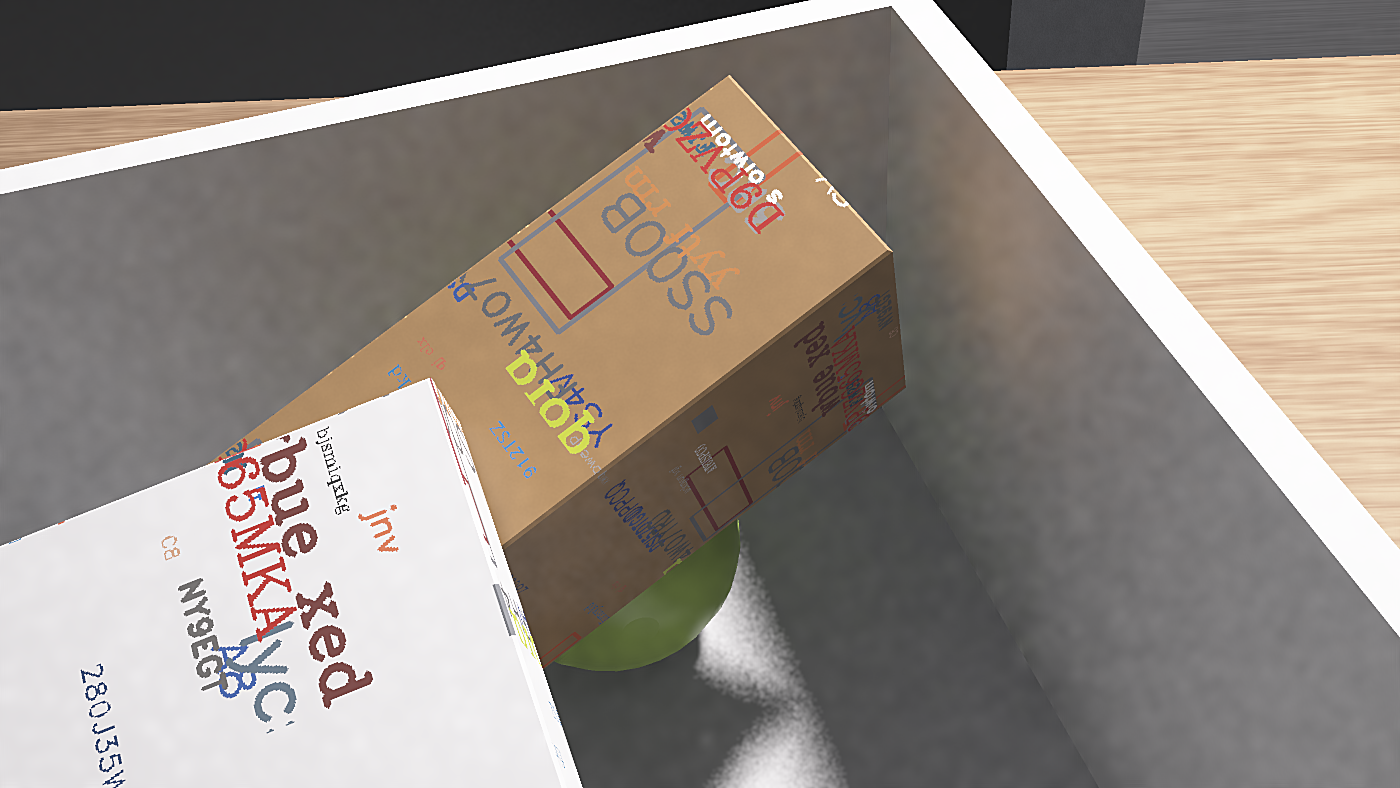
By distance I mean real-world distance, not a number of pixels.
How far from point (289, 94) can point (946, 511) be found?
169.0 centimetres

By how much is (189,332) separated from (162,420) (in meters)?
0.04

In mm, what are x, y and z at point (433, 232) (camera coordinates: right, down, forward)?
(-81, -49, 476)

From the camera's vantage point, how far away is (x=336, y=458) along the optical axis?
335mm

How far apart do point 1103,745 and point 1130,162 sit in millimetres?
325

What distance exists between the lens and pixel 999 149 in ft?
1.37

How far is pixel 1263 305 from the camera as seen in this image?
2.028ft

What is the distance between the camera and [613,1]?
7.140ft

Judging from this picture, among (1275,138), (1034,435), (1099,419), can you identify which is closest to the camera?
(1099,419)

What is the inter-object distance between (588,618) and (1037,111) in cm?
40.2

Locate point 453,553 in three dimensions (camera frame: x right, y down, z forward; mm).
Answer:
(-51, 33, 322)

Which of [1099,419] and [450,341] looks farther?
[1099,419]

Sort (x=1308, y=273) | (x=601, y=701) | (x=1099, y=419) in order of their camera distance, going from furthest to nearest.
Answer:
(x=1308, y=273) > (x=601, y=701) > (x=1099, y=419)

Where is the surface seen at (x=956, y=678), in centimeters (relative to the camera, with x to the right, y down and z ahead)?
(8.1, 8.9, 49.3)

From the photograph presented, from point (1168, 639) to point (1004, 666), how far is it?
11.1 centimetres

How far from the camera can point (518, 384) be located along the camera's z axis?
36.4 cm

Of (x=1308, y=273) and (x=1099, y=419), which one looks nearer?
(x=1099, y=419)

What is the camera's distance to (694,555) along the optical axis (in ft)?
1.51

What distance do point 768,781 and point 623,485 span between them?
14.5 centimetres

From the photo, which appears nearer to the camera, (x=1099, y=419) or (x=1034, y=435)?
(x=1099, y=419)

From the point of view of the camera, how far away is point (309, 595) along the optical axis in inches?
12.67

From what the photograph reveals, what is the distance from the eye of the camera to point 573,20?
2145 millimetres

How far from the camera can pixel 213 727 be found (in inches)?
12.29
